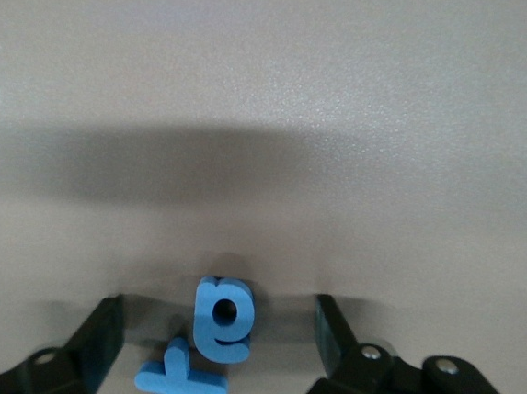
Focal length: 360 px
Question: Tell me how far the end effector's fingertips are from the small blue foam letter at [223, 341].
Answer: About 2.2 centimetres.

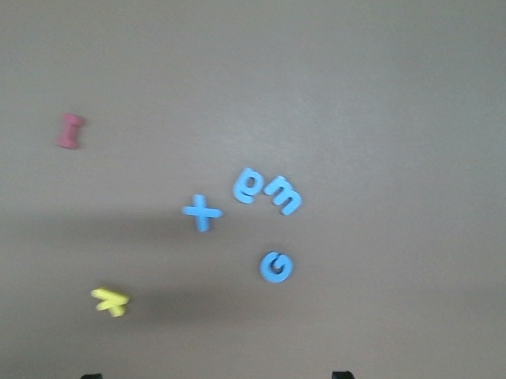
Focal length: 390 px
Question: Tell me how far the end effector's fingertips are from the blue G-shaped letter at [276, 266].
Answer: About 24.9 centimetres.

